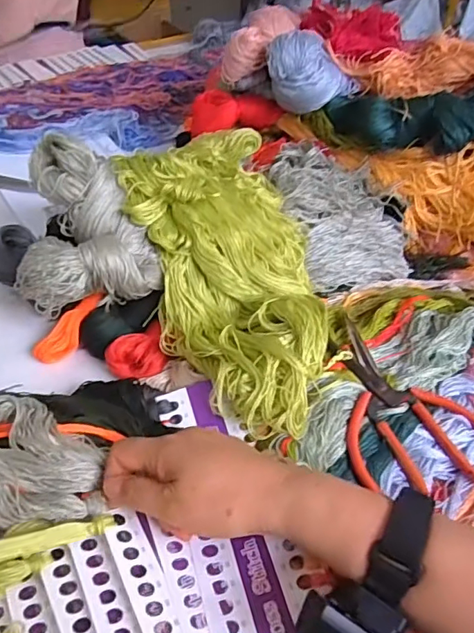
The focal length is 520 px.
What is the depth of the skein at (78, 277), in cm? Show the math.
Opposite edges: (14, 289), (157, 255)
Actual size ≈ 14.9 cm
Size in pixels = √((157 − 14)² + (289 − 255)²) = 147 px
Depth = focal length × actual size / size in pixels = 520 × 14.9 / 147 = 52.7 cm
